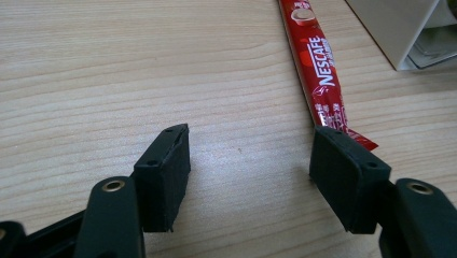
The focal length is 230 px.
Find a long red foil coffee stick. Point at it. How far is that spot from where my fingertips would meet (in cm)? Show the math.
Where the fingertips would meet: pixel (248, 144), depth ≈ 11.4 cm
Long red foil coffee stick: pixel (312, 51), depth ≈ 13.2 cm
Forward = object depth − fingertip depth = 13.2 − 11.4 = 1.8 cm
Right of the fingertips ≈ 3.8 cm
Down from the fingertips ≈ -5.2 cm
Distance = √(forward² + right² + down²) = √(1.8² + 3.8² + (-5.2)²) = 6.7 cm
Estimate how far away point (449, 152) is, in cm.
12.2
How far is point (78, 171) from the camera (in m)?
0.109
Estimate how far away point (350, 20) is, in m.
0.174
